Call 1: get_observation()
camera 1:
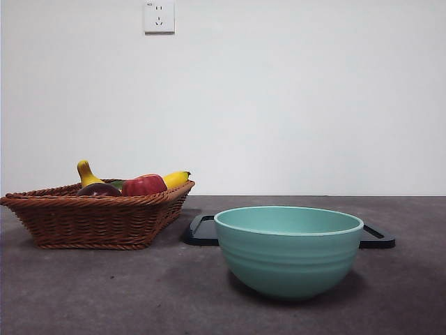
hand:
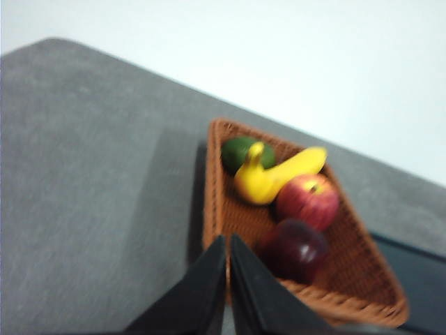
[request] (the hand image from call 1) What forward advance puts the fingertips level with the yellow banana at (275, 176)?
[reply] Depth-wise, along the approach, the yellow banana at (275, 176) lies in front of the fingers by 26.5 centimetres.
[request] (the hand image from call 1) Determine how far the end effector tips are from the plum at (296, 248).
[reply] The straight-line distance between the gripper tips and the plum at (296, 248) is 17.9 centimetres.
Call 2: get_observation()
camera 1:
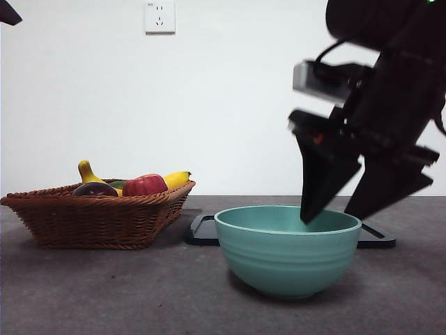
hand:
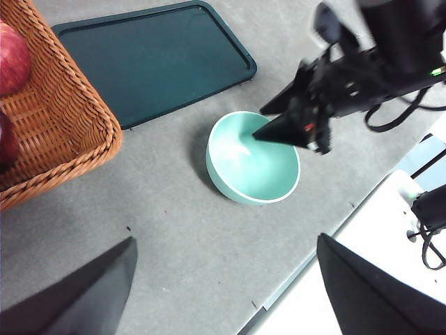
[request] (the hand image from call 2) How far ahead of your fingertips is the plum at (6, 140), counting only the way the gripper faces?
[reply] Along the tool axis, the plum at (6, 140) sits beyond the tool tip by 14.7 centimetres.
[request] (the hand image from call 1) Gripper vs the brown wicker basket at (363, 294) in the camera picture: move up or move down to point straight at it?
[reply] To line up on the brown wicker basket at (363, 294), the camera view shows the gripper should go down.
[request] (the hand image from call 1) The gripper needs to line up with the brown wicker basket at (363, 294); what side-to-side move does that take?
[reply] The off-center distance of the brown wicker basket at (363, 294) from the gripper centerline is 13.1 centimetres to the right.
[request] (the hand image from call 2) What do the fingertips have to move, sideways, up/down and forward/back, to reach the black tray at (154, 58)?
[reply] Using the gripper's own axes, the move from the fingertips to the black tray at (154, 58) is 10.4 centimetres to the left, 5.8 centimetres up and 36.2 centimetres forward.
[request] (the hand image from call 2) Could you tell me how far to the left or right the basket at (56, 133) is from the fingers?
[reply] The sideways correction needed to align the end effector with the basket at (56, 133) is 18.3 centimetres to the left.
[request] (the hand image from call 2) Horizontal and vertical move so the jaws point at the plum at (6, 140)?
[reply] Getting the TCP in line with the plum at (6, 140) takes 18.3 centimetres to the left and 0.1 centimetres up.
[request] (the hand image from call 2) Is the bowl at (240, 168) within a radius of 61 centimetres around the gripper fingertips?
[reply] Yes.
